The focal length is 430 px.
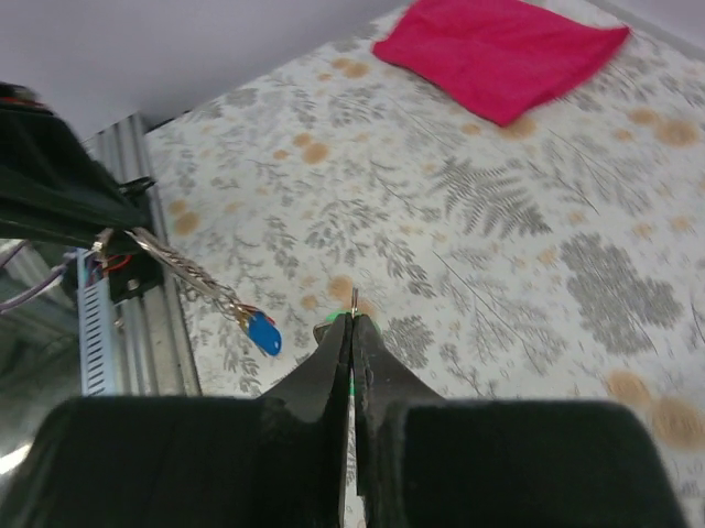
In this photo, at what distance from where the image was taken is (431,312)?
434mm

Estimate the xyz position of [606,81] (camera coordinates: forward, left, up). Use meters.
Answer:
(0.544, -0.319, 0.239)

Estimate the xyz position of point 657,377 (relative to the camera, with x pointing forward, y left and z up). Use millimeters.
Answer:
(356, -251, -91)

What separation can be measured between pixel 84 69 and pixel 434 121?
572 millimetres

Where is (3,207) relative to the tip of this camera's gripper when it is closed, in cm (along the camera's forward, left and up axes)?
(3.5, 15.2, 4.5)

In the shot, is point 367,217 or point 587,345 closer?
point 587,345

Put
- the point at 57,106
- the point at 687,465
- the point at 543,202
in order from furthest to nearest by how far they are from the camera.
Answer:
the point at 57,106, the point at 543,202, the point at 687,465

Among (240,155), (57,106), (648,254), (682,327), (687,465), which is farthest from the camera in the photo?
(57,106)

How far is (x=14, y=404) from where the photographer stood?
0.496m

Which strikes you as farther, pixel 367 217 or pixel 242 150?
pixel 242 150

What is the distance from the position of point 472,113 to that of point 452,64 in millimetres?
88

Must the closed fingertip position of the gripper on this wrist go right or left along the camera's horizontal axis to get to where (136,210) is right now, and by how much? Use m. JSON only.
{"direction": "left", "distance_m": 0.107}

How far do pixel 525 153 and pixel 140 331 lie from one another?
50.6cm

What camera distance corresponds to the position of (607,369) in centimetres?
36.8

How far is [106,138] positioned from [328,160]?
44.1 centimetres

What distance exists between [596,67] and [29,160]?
0.614 metres

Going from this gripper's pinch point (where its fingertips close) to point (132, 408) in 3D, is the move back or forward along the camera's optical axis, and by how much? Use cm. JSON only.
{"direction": "back", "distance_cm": 11.5}

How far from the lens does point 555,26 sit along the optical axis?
23.45 inches

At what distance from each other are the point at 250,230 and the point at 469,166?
0.933 feet

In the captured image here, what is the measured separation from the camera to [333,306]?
465 millimetres

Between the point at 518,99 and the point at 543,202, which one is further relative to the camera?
the point at 518,99

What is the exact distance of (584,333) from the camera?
388mm

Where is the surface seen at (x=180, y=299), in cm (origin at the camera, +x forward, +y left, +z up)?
(52.1, 21.4, -3.7)

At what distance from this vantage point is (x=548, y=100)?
545mm

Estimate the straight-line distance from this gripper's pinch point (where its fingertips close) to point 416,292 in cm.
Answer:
30.8

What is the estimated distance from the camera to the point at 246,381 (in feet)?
1.452

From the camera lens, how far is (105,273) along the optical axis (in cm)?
57.3
